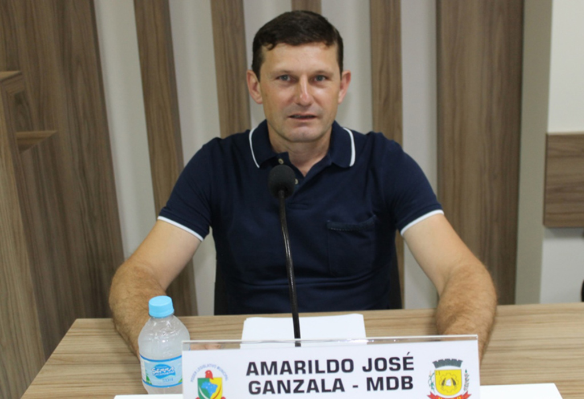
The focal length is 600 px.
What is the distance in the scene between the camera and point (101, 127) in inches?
79.4

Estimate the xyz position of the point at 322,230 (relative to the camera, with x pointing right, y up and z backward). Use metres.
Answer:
(0.08, -0.08, -1.51)

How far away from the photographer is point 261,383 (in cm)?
72

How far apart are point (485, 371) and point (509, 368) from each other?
0.04m

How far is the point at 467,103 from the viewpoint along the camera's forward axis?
6.47ft

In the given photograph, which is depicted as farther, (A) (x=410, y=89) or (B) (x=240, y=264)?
(A) (x=410, y=89)

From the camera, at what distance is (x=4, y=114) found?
1.41 metres

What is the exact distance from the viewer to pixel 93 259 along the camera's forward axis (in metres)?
2.07

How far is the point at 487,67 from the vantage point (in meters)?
1.94

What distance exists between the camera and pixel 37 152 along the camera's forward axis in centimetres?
166

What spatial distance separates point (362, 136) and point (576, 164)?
73cm

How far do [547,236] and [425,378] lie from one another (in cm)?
137

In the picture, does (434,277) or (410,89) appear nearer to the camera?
(434,277)

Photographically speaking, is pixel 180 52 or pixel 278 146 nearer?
pixel 278 146

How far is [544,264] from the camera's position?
1939mm

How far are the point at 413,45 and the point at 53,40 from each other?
115cm

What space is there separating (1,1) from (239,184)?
87 centimetres

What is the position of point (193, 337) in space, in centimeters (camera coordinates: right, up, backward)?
(-19, -26, -112)

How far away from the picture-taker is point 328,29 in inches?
59.4

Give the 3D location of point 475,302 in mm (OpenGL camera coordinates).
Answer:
(345, -193, -1124)

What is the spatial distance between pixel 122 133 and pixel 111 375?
1.26 m
